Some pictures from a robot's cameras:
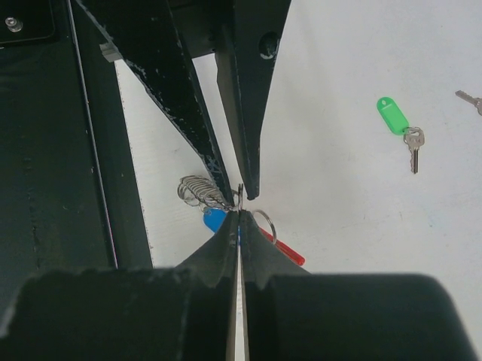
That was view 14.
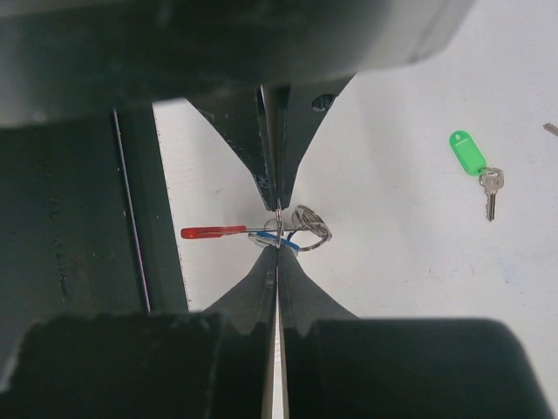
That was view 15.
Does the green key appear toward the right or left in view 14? right
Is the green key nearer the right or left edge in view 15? right
